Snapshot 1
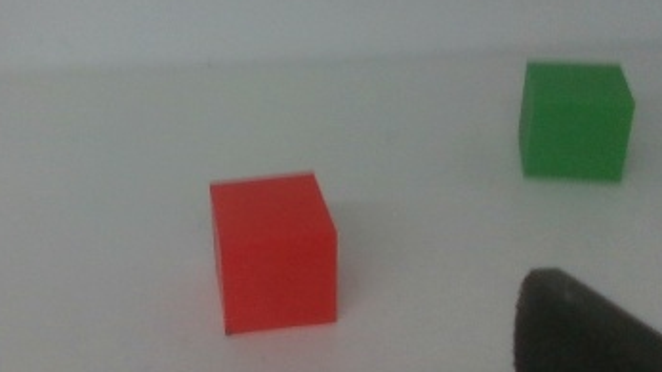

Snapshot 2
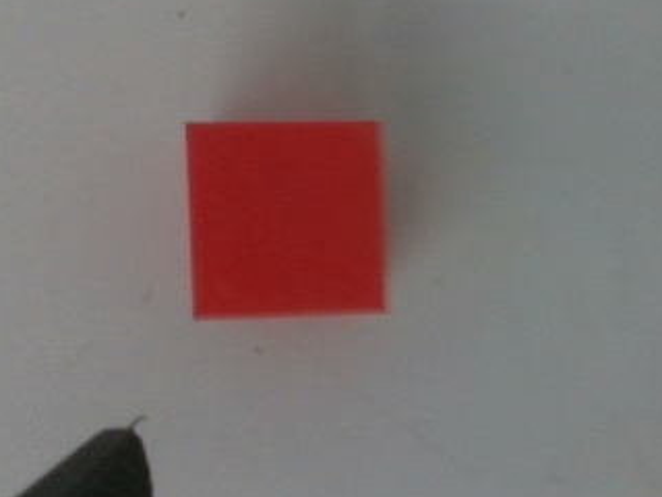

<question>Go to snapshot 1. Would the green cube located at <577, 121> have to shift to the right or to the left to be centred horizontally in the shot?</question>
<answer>Left.</answer>
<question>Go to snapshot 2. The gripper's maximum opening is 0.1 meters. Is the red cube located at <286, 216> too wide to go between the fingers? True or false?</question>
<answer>False.</answer>
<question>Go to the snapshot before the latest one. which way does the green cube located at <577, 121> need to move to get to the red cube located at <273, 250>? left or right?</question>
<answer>Left.</answer>
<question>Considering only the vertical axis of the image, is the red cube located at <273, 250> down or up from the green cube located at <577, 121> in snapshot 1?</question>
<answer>Down.</answer>
